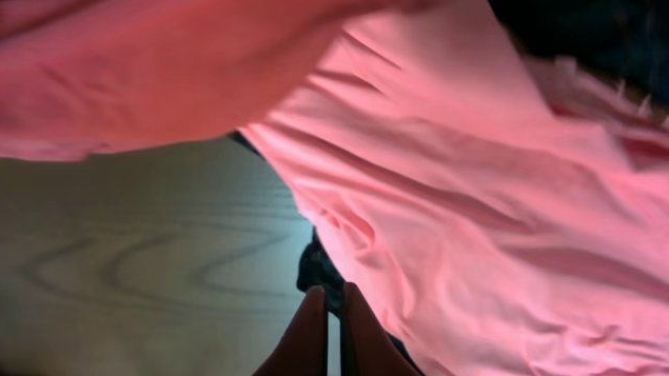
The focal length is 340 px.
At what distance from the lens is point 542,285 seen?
0.793 feet

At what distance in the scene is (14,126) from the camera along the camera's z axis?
0.868ft

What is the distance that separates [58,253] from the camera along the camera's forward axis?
1.089 feet

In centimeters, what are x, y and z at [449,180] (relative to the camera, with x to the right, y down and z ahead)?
(7.8, -0.5, 23.4)

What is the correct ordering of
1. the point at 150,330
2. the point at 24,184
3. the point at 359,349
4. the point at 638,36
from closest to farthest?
the point at 359,349 → the point at 638,36 → the point at 24,184 → the point at 150,330

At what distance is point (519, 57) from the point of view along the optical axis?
7.77 inches

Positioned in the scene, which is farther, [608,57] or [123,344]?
[123,344]

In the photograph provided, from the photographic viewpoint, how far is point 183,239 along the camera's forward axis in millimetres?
302

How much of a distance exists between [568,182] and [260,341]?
0.291 meters

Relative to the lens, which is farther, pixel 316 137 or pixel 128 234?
pixel 128 234

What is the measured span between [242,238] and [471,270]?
183mm

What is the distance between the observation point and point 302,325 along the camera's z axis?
0.069 meters

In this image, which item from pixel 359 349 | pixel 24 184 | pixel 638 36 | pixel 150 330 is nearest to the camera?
pixel 359 349

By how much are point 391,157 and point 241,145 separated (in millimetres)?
114

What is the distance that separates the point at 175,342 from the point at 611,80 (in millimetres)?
427

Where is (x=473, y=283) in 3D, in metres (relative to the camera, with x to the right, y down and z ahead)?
(0.102, 0.070, 0.252)

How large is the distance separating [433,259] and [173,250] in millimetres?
226

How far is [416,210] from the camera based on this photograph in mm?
241

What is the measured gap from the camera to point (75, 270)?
33.7 centimetres

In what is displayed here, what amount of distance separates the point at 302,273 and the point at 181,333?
6.19 inches

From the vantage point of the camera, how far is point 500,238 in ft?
0.776

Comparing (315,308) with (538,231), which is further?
(538,231)

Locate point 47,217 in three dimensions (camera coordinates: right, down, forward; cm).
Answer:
(-27.1, 2.8, 31.8)
